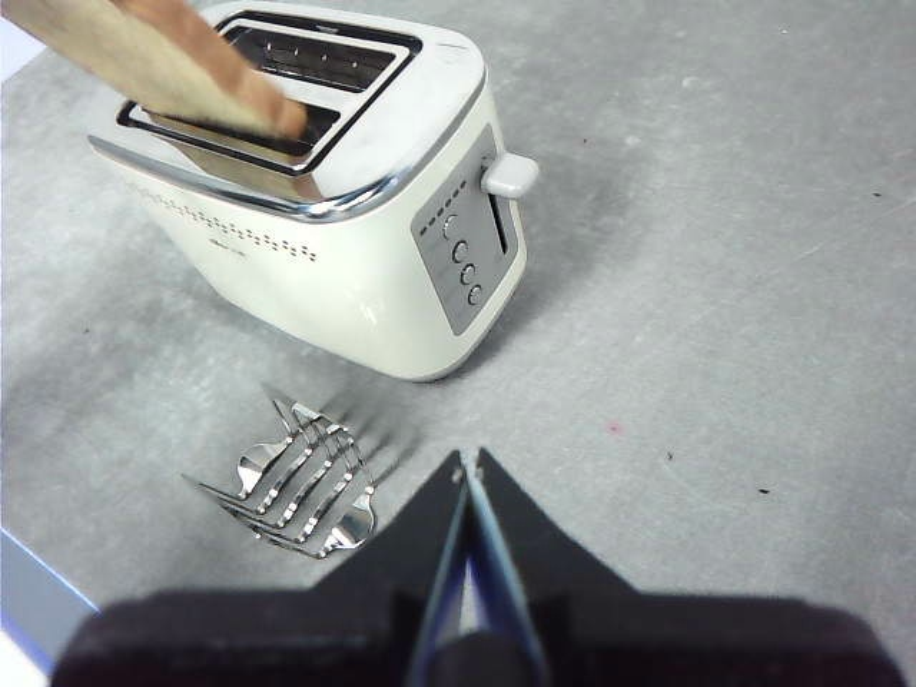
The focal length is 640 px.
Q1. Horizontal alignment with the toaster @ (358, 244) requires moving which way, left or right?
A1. Left.

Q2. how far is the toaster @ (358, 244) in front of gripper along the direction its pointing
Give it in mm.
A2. 214 millimeters.

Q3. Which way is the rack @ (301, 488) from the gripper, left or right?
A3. Left.

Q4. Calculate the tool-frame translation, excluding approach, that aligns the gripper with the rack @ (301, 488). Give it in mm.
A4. Left: 111 millimeters, then down: 172 millimeters.

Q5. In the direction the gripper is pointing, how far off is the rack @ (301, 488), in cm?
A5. 25.7 centimeters.

